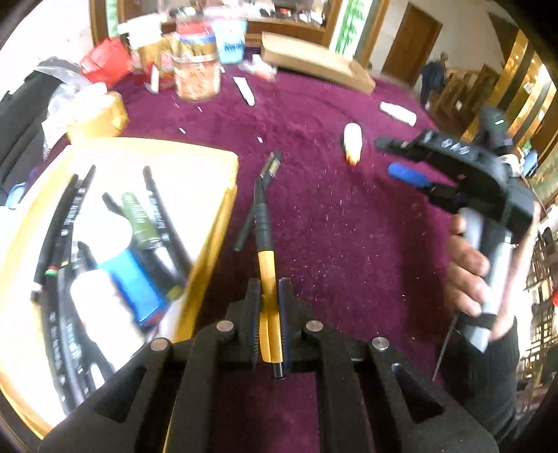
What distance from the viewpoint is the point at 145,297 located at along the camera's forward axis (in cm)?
13.4

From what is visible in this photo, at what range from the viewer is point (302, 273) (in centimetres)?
19.0

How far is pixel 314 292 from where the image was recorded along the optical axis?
183 mm

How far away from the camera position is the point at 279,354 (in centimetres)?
10.2

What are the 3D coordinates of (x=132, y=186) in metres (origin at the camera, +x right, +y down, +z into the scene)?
(-0.148, -0.046, 0.197)

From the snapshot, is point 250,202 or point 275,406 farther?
point 250,202

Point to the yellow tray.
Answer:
[209,223]

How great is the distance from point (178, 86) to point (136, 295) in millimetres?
340

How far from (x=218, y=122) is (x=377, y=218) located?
0.836 feet

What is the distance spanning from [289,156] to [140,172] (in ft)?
0.60

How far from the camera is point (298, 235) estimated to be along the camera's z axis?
210 millimetres

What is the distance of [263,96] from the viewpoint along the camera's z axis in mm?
343

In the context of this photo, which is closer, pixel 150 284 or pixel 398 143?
pixel 150 284

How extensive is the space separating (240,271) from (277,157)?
143 millimetres

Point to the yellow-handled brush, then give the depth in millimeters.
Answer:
[267,265], 120 millimeters

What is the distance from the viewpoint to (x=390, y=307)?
18.3 cm

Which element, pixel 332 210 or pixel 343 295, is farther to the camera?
pixel 332 210

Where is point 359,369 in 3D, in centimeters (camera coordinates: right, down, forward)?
(3.4, 5.4, 6.4)

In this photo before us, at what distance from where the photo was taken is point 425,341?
16.6 centimetres
